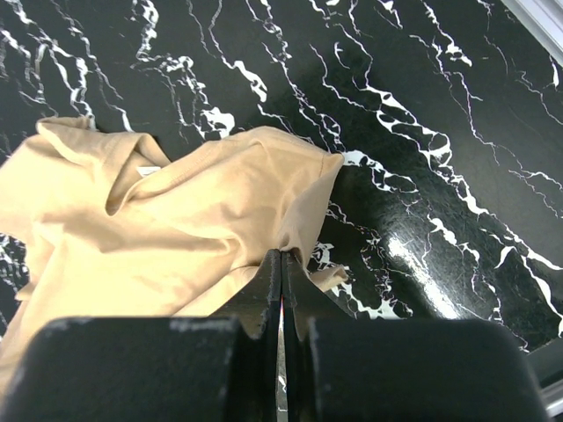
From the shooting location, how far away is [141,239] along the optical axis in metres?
0.377

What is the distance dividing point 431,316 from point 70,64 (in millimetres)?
484

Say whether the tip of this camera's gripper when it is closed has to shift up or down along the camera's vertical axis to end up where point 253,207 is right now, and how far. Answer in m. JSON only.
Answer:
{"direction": "up", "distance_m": 0.027}

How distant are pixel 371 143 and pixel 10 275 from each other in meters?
0.481

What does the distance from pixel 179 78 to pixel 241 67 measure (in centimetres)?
7.3

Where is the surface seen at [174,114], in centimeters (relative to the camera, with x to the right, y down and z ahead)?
(-12.0, -10.9, 37.3)

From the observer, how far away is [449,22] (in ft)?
0.978

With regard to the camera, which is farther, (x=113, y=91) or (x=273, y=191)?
(x=113, y=91)

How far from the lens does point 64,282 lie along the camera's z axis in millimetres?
407

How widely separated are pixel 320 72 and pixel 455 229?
19.2 centimetres

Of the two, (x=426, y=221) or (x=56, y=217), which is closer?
(x=426, y=221)

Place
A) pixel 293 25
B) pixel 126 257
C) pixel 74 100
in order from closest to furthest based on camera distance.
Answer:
pixel 293 25 → pixel 126 257 → pixel 74 100

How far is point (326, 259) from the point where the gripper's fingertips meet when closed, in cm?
19.5

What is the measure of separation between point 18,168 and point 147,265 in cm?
19.1

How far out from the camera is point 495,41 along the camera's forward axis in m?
0.290

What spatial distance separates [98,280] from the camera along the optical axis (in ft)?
1.308

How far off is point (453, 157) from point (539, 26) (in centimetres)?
12.3

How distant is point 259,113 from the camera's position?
348mm

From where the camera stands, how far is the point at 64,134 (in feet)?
1.191

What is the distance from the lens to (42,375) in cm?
3.1

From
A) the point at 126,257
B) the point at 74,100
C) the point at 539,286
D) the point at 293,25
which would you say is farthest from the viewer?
the point at 74,100

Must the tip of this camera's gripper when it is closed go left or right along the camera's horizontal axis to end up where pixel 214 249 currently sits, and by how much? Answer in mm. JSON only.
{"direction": "left", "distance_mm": 71}

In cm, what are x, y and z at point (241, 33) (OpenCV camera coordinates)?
(-4.4, -18.4, 34.8)

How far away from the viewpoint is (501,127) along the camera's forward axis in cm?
29.2

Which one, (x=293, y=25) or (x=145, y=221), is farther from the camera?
(x=145, y=221)

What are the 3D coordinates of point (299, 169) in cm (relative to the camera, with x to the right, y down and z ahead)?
(1.3, -4.2, 32.0)

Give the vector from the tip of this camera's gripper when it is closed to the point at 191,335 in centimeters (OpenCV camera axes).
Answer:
(-0.7, -0.8, -11.6)
